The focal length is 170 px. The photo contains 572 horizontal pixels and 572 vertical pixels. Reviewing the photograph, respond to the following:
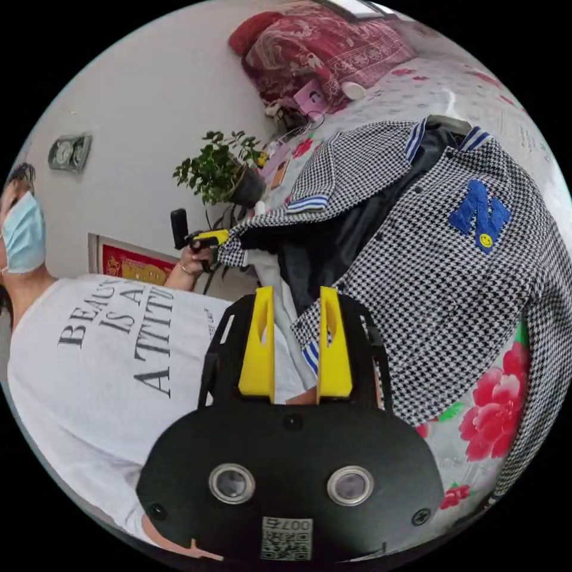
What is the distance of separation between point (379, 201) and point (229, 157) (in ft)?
2.382

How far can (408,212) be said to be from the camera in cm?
26.5

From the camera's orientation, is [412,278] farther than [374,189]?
No

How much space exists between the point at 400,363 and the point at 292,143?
3.828ft

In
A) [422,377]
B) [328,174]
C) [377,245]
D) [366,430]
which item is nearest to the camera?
[366,430]

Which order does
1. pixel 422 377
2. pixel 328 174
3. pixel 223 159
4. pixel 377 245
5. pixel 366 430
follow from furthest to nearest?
pixel 223 159
pixel 328 174
pixel 377 245
pixel 422 377
pixel 366 430

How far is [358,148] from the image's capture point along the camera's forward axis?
0.376m

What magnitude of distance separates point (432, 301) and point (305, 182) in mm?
495

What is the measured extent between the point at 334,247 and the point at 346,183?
203 mm

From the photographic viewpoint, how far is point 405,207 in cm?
27.1

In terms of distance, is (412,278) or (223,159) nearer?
(412,278)

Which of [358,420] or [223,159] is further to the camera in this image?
[223,159]

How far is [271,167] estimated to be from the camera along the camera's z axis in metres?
0.840

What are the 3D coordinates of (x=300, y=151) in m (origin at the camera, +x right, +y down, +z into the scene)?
(0.071, -0.742, 0.696)

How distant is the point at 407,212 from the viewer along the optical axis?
0.874ft

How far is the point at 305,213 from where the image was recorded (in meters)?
0.452

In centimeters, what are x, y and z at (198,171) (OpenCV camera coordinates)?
(-42.9, -58.6, 61.4)

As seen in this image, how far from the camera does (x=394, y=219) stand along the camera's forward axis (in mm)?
287

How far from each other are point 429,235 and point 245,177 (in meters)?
0.746

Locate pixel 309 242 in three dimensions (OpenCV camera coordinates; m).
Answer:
(0.063, -0.143, 0.455)

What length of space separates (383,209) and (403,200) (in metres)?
0.053

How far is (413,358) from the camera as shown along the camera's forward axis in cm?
21.9

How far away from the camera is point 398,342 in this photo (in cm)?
24.2
